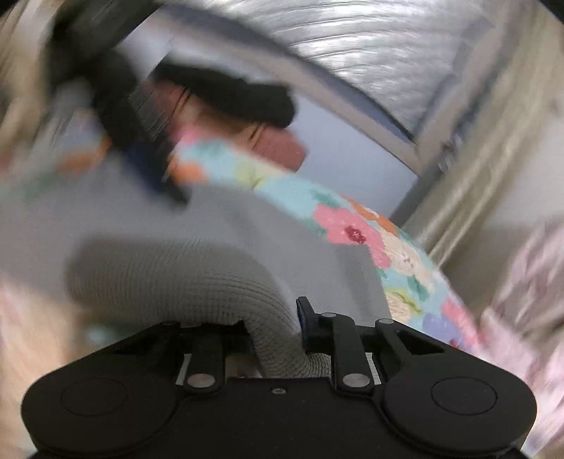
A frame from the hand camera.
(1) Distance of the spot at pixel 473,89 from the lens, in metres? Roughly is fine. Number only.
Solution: 0.73
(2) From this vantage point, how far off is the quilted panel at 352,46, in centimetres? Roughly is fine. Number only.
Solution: 63
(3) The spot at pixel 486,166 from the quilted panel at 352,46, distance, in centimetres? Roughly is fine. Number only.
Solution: 63
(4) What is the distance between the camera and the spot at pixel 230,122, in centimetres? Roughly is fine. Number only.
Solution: 49
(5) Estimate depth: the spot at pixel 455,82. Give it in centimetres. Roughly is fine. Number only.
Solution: 71
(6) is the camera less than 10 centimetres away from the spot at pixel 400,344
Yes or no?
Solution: Yes
